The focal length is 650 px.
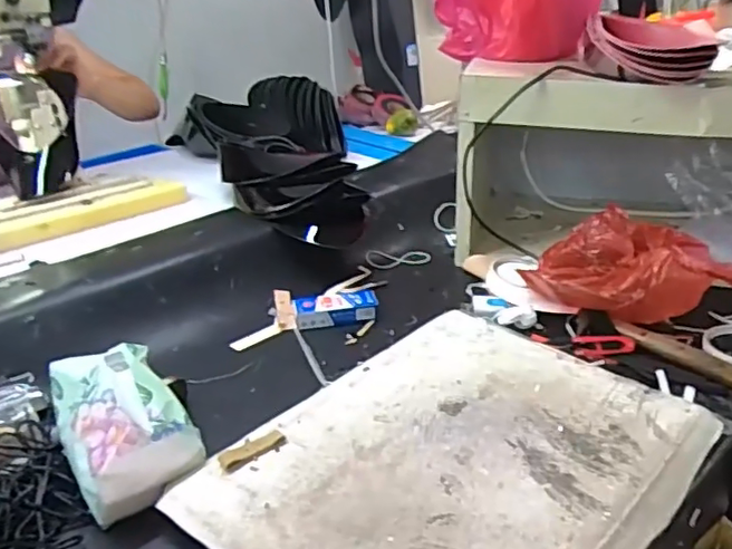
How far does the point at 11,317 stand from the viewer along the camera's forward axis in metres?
0.74

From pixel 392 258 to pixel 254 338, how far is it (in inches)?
10.98

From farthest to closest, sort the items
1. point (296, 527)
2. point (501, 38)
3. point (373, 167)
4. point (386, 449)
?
point (373, 167)
point (501, 38)
point (386, 449)
point (296, 527)

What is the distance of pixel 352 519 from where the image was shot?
51.2 centimetres

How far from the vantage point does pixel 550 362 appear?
0.69 m

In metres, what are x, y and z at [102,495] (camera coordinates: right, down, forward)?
(-0.212, 0.178, 0.533)

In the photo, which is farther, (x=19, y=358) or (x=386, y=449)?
(x=19, y=358)

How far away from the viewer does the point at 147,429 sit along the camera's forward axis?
1.781ft

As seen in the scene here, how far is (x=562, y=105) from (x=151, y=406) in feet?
2.01

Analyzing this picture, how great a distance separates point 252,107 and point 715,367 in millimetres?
972

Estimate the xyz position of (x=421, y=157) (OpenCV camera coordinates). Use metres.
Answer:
(0.105, -0.220, 1.235)

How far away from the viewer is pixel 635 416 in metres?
0.61

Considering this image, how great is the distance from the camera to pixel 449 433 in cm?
59.8

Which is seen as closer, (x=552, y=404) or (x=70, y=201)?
(x=552, y=404)

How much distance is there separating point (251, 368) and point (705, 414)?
0.47 meters

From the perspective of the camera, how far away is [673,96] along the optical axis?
2.621ft

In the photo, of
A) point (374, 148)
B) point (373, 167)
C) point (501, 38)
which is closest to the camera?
point (501, 38)

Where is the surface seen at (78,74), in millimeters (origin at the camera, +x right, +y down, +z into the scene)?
(-460, -321, 1065)

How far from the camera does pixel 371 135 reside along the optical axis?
4.656 ft

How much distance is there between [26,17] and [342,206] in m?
0.49

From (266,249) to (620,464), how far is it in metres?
0.54

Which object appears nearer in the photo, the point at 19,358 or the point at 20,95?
the point at 19,358

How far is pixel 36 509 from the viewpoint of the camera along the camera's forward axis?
0.55 m
